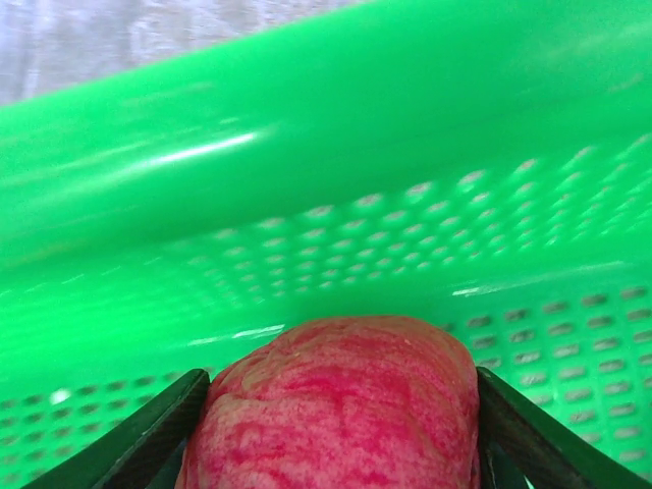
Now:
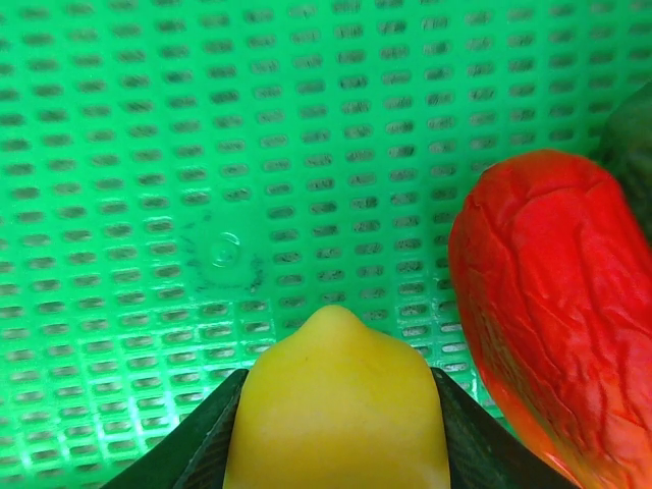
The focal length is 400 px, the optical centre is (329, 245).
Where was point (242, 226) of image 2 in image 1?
out of view
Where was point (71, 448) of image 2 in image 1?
out of view
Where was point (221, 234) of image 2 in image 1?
out of view
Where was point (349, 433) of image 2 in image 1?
out of view
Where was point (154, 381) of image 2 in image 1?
out of view
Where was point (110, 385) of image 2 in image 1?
out of view
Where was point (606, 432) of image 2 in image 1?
out of view
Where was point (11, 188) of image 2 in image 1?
out of view
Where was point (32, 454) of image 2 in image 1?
out of view
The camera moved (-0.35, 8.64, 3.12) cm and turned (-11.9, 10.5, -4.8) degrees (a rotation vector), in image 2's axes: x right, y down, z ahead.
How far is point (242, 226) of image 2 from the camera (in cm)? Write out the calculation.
Same point in image 1: out of view, so can't triangulate
Depth ≈ 11.3 cm
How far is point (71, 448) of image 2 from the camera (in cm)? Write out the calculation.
Same point in image 1: out of view, so can't triangulate
Depth ≈ 12.2 cm
